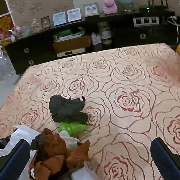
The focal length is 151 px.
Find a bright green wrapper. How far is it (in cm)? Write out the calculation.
Pixel: (72, 127)
Edge pixels: (58, 128), (86, 128)
Apparent size = 86 - 58 = 28 px
Physical size ≈ 5.8 cm
Depth = focal length · physical size / apparent size = 151 · 5.8 / 28 = 31.3 cm
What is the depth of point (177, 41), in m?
1.148
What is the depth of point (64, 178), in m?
0.193
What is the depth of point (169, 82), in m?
0.366
